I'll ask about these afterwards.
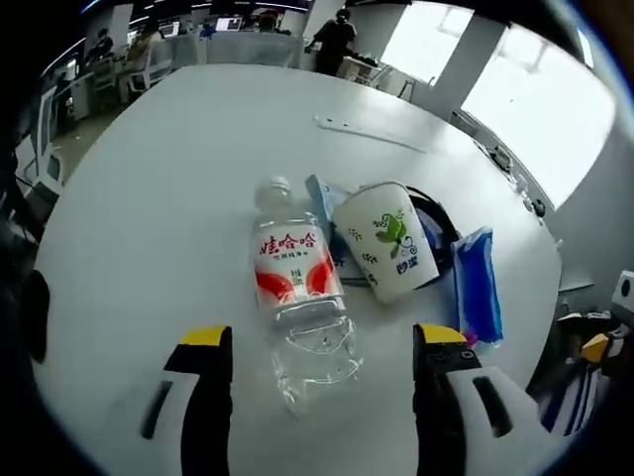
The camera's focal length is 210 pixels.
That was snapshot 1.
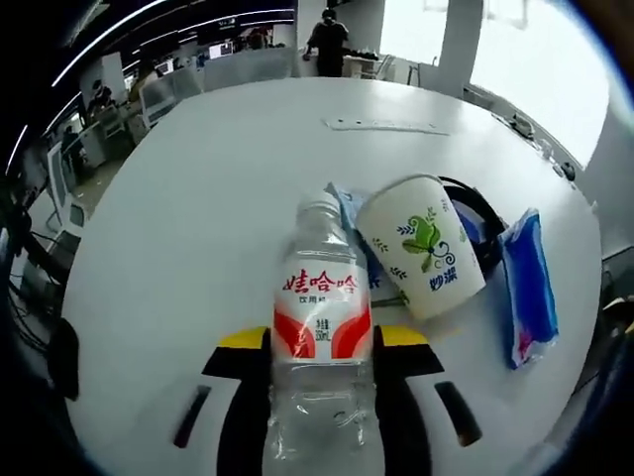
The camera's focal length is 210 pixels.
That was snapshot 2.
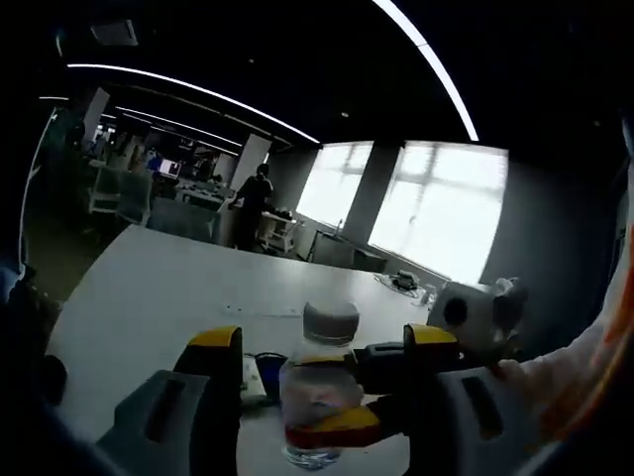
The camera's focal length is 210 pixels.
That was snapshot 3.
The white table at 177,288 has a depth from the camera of 19.9 inches.
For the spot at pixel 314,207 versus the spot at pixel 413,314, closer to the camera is the spot at pixel 413,314.
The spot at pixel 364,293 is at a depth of 46.1 inches.
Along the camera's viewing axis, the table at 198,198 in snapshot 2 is 8.3 inches out.
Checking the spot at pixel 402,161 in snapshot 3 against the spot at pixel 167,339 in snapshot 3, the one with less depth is the spot at pixel 167,339 in snapshot 3.
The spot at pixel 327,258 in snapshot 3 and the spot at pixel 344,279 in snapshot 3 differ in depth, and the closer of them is the spot at pixel 344,279 in snapshot 3.
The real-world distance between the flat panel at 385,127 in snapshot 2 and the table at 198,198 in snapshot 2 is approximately 13.5 inches.
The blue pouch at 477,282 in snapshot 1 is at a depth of 6.7 inches.
